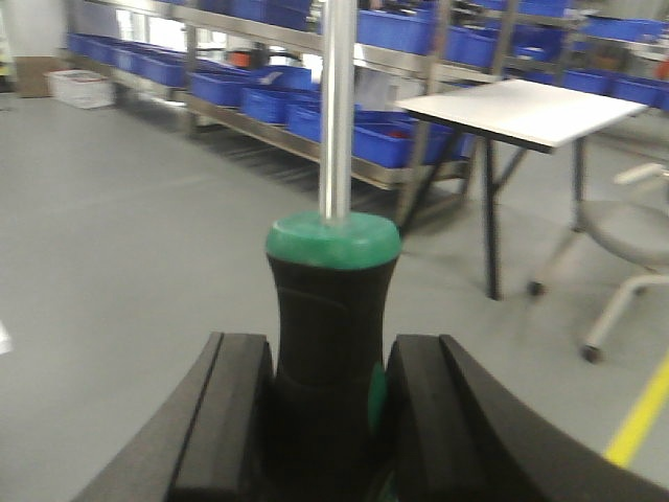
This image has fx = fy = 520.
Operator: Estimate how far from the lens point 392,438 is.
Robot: About 0.3 feet
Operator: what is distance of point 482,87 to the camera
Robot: About 8.5 feet
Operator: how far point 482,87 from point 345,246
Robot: About 8.8 feet
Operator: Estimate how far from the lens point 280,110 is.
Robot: About 9.9 feet
